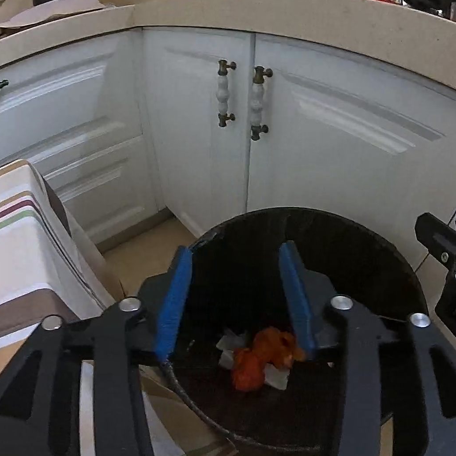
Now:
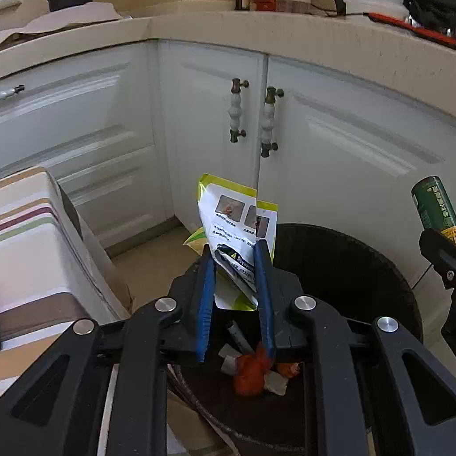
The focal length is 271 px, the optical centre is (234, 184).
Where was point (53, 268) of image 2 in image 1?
[33, 264]
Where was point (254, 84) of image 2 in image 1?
[242, 66]
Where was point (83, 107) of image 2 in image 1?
[68, 99]
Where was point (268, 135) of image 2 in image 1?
[258, 117]
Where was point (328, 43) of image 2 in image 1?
[317, 17]
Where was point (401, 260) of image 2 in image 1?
[402, 242]
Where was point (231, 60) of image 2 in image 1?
[217, 42]
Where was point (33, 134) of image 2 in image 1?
[18, 130]
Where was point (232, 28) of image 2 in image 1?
[217, 9]
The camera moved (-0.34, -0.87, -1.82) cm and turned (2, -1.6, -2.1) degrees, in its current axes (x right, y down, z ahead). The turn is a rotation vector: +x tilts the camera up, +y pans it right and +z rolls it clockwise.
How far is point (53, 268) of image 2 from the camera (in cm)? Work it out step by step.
Same point in image 1: (33, 264)
Lens distortion: too large to triangulate
Estimated depth ≈ 18.6 cm
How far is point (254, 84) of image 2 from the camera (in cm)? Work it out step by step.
Same point in image 1: (242, 66)
Lens distortion: too large to triangulate
Estimated depth ≈ 42.1 cm
